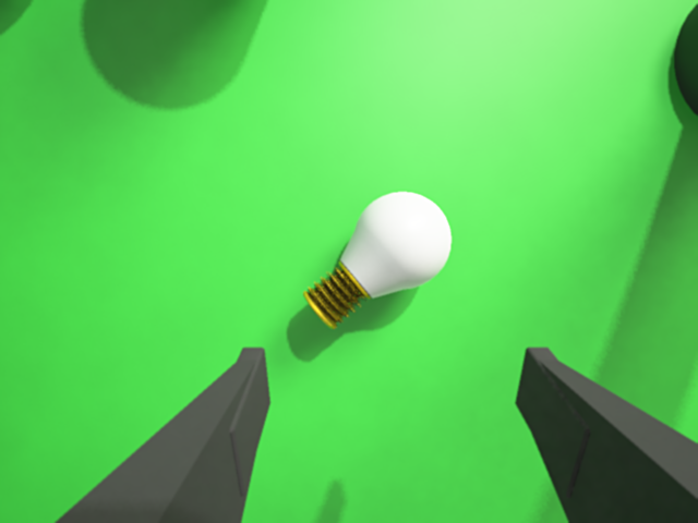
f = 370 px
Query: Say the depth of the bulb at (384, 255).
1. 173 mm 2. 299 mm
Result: 1. 173 mm
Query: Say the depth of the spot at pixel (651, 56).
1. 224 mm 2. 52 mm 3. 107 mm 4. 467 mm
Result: 1. 224 mm
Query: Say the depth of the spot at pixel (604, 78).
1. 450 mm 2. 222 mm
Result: 2. 222 mm
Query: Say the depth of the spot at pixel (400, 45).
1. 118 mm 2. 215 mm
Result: 2. 215 mm
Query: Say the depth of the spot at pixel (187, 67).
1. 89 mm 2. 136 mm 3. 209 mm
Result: 3. 209 mm
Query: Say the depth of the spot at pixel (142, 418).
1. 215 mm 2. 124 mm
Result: 1. 215 mm
